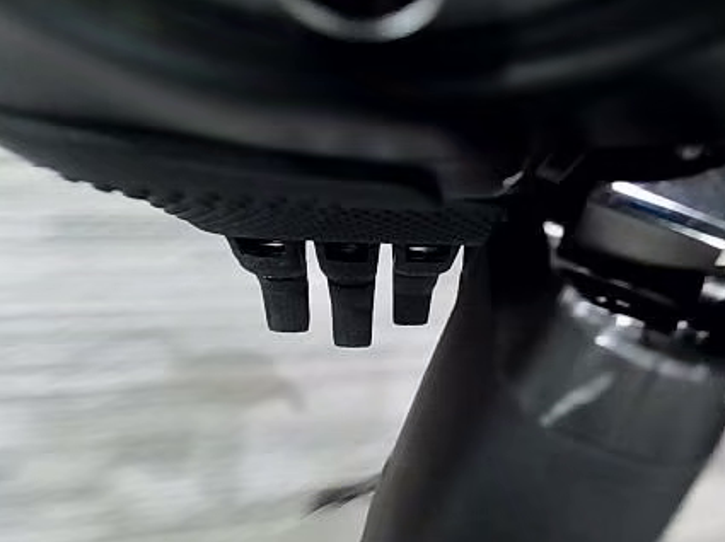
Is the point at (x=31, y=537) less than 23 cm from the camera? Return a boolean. false
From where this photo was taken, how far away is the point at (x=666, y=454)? around 6.2 cm
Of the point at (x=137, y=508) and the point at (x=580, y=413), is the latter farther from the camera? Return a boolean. false
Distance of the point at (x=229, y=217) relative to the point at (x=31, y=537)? around 60.8 cm
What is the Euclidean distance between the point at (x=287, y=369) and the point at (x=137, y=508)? around 20.9 cm
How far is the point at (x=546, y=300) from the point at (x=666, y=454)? around 2.5 cm
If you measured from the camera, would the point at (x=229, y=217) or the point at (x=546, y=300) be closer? the point at (x=546, y=300)
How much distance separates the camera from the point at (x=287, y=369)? around 58.1 cm
